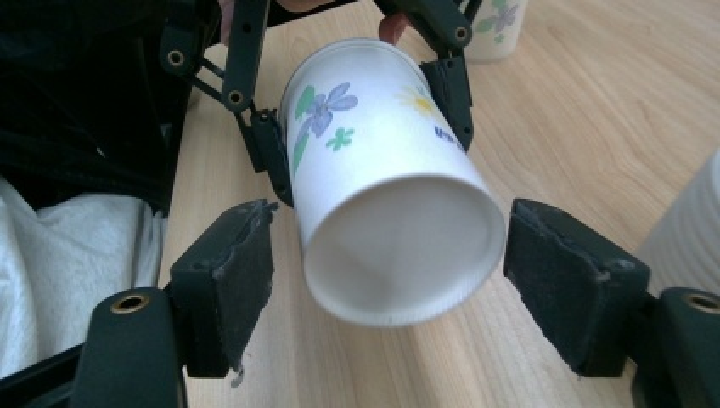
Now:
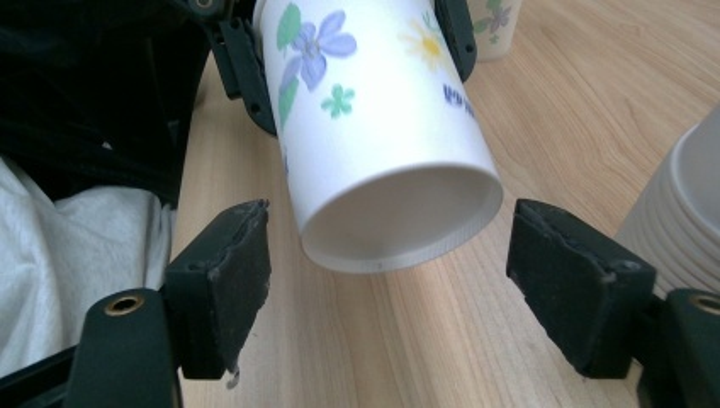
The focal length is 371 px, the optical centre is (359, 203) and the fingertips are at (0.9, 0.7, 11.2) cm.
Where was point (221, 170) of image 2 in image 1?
[215, 176]
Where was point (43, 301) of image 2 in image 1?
[17, 323]
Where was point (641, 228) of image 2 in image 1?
[672, 241]
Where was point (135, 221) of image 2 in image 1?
[122, 231]
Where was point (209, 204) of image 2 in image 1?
[202, 212]
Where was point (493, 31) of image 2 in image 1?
[498, 30]
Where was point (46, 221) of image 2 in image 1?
[26, 232]
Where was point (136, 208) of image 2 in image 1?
[125, 217]
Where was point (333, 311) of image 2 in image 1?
[333, 330]
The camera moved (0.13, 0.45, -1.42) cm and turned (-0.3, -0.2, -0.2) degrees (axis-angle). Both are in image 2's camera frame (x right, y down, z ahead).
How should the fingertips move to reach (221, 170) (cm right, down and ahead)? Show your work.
Same point in image 1: (215, 176)
Lens distortion: small
Without the rotation = (215, 176) rotated by (0.3, 0.2, 0.2) degrees = (217, 174)
Shift in x = 217 − 221 = -4 px, too small to triangulate
Depth ≈ 31.4 cm
Right of the camera = (x − centre x) × depth / focal length = (221 − 359) × 31.4 / 371 = -11.7 cm
Down from the camera = (y − centre y) × depth / focal length = (170 − 203) × 31.4 / 371 = -2.8 cm
Offset = (right, down, depth) − fingertips = (-11.7, -2.8, 31.4) − (0.9, 0.7, 11.2) = (-12.6, -3.5, 20.2) cm
Would closing now pinch that exact spot? no
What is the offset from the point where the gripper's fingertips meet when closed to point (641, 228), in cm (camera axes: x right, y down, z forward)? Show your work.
Same point in image 1: (672, 241)
Lens distortion: small
Without the rotation = (672, 241) rotated by (0.3, 0.2, 0.2) degrees = (674, 240)
Shift in x = 674 − 641 = 33 px
Pixels from centre = 674 − 359 = 315 px
Depth = (focal length × move right − pixels from centre × move ahead) / shift = (371 × 0.13 − 315 × (-1.42)) / 33 = (48.23 − (-447.3)) / 33 = 495.53 / 33 = 15.0 cm
Right of the camera = (x − centre x) × depth / focal length = (641 − 359) × 15.0 / 371 = 11.4 cm
Down from the camera = (y − centre y) × depth / focal length = (228 − 203) × 15.0 / 371 = 1.0 cm
Offset = (right, down, depth) − fingertips = (11.4, 1.0, 15.0) − (0.9, 0.7, 11.2) = (10.5, 0.3, 3.8) cm
Would closing now pinch that exact spot? no
